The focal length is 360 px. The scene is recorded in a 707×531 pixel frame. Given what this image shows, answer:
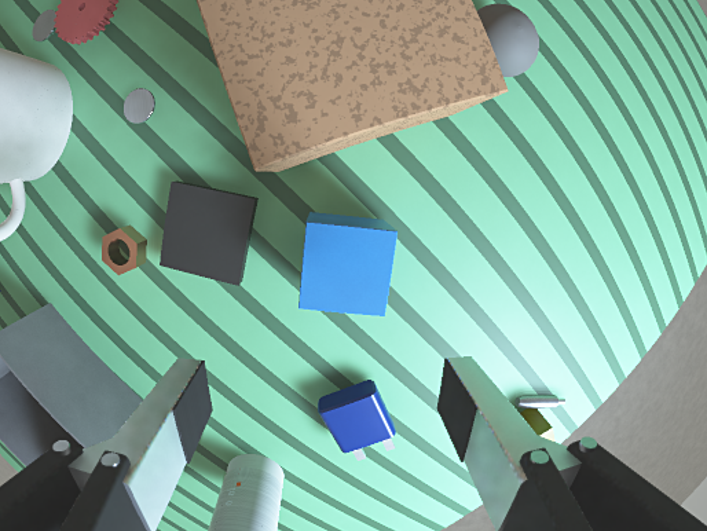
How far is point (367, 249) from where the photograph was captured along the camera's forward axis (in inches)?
6.47

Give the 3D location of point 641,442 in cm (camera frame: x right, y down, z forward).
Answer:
(177.6, 108.3, 153.9)

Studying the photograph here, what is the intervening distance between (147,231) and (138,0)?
0.153 meters

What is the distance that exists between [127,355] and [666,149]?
0.442 m

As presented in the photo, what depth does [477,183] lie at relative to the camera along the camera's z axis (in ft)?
0.665

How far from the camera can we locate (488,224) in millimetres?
209

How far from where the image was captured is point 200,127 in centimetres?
18.2

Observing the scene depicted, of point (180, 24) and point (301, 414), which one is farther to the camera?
point (301, 414)

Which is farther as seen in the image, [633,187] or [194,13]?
[633,187]

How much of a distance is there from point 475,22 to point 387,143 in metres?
0.088

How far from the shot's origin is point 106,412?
7.36 inches

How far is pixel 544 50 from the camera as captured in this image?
184 millimetres

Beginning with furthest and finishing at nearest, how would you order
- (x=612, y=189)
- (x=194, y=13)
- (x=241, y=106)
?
(x=612, y=189)
(x=194, y=13)
(x=241, y=106)

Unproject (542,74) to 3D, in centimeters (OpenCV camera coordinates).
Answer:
(12.4, -11.9, 18.8)

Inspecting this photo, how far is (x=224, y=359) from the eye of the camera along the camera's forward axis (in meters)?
0.218

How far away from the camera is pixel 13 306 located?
197mm

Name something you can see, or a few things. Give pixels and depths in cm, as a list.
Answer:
- coin (139,106): 17.3 cm
- bottle (244,520): 17.9 cm
- box (336,32): 11.3 cm
- tile (208,231): 18.8 cm
- charger (358,418): 21.5 cm
- block (347,264): 16.5 cm

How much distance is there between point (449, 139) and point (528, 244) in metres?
0.084
